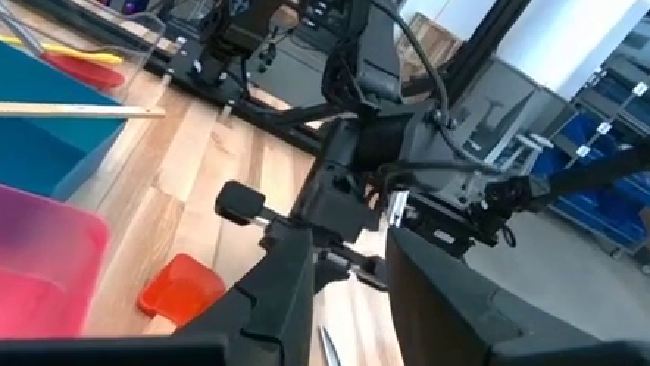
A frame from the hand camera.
How far is the point at (613, 306) located from the point at (115, 243) in mm? Tell me briefly. -> It comes to 4545 millimeters.
Depth of the point at (572, 147) from the viewer in mm? Tell me briefly. -> 4484 millimeters.
Measure the point at (305, 360) to the point at (572, 147), straight line. [mm] Tell me briefly. -> The distance is about 4982 millimeters.
For my depth test, please say which of the point at (609, 240) and the point at (305, 360) is the farther object. Tell me briefly. -> The point at (609, 240).
Which of these is closer to the viewer: the point at (115, 243) or the point at (58, 252)? Tell me briefly. -> The point at (58, 252).
How far is the point at (384, 162) from me, looking through this camera in mm? Tell me briefly. -> I'd estimate 421 millimeters.
How far is the point at (384, 162) from the point at (609, 240) in mm? Tell me briefly. -> Around 5614 millimeters, point to point.
Depth to the point at (613, 306), please. [mm] Tell me briefly. -> It's about 4032 millimeters away.
